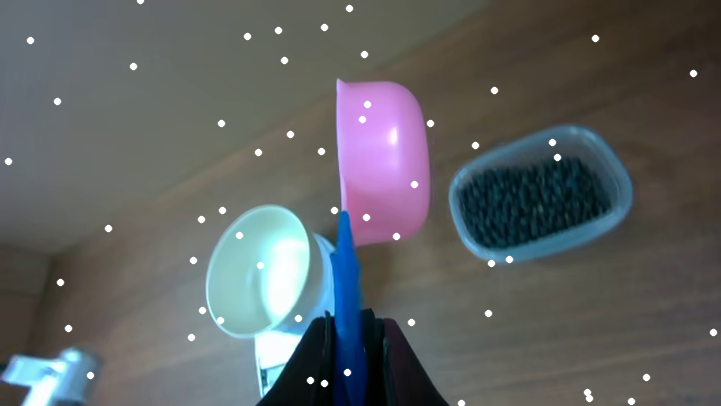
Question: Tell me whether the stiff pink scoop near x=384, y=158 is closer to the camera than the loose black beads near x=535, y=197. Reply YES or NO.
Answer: YES

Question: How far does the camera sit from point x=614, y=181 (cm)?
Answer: 33.9 cm

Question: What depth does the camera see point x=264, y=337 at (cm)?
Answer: 50.9 cm

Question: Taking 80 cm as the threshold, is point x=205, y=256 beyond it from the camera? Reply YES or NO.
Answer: NO

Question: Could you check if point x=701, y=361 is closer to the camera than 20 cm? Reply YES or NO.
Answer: NO

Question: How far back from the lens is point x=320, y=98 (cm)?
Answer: 67.4 cm

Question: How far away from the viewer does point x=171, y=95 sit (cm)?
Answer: 61.1 cm

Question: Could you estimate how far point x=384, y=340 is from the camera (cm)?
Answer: 7.8 cm

